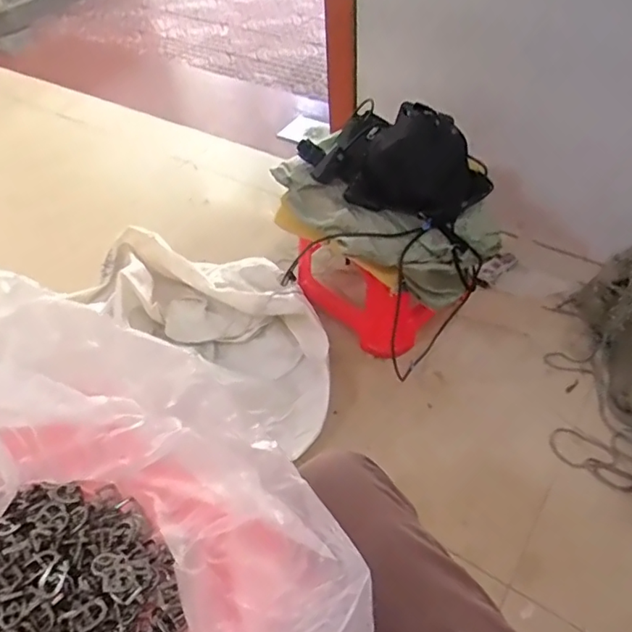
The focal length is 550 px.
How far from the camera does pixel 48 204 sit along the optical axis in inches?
60.37

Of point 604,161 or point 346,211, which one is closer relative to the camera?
point 346,211

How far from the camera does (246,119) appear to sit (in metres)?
2.005

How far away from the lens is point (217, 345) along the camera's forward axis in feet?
3.689

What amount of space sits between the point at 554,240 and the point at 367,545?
3.688 ft

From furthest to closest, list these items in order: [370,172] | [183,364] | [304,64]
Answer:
[304,64]
[370,172]
[183,364]

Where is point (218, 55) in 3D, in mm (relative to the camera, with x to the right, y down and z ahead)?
(-385, -1028, 2155)

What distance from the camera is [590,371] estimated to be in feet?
3.580

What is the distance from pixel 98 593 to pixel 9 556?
2.88 inches

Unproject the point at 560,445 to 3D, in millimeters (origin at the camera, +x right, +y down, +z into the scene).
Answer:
(440, 233, 983)

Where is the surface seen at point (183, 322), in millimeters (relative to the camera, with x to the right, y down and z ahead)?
(-277, 13, 1138)

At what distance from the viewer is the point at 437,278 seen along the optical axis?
909mm

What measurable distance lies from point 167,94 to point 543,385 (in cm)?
176.9

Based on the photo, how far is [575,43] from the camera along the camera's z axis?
75.5 centimetres

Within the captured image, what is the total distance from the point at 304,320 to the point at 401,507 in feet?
1.944

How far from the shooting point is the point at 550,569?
840mm

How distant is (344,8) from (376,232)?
1.932 ft

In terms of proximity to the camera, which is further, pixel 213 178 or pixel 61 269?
pixel 213 178

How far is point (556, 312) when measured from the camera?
1203 millimetres

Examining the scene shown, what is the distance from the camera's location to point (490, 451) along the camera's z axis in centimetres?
96.5

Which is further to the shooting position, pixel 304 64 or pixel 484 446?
pixel 304 64

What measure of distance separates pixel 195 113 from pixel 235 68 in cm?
23.3

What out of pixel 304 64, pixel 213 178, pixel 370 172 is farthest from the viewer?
pixel 304 64
